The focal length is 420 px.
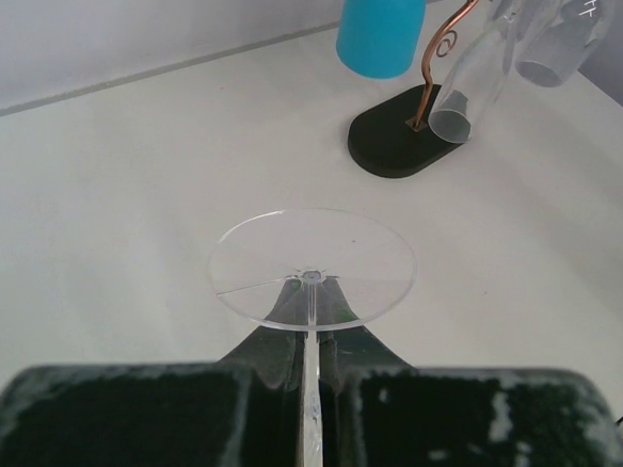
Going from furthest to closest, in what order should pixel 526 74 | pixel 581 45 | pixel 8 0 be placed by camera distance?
pixel 8 0
pixel 526 74
pixel 581 45

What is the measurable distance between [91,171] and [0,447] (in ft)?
1.911

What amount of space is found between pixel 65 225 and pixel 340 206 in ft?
1.099

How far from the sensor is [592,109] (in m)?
0.674

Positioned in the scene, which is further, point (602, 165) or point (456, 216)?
point (602, 165)

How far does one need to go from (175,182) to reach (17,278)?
8.07 inches

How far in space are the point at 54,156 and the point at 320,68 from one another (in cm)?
41.2

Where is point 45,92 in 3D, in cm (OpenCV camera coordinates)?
(-39.1, -20.8, 61.4)

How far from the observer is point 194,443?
31mm

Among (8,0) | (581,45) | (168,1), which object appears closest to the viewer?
(581,45)

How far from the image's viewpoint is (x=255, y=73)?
0.664 metres

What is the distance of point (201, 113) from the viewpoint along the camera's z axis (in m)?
0.610

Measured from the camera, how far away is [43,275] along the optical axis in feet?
1.519

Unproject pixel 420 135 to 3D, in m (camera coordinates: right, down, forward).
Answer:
(0.157, -0.140, 0.593)

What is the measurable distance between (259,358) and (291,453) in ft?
0.068

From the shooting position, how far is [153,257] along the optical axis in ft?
1.583

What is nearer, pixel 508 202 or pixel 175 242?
pixel 175 242

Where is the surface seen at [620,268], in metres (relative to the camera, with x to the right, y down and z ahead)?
(0.394, 0.044, 0.515)

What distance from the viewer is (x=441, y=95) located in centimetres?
42.3

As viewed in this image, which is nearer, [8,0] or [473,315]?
[473,315]

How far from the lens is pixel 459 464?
29 millimetres

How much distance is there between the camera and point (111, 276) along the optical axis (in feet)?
1.533

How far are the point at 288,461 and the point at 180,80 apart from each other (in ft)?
2.200
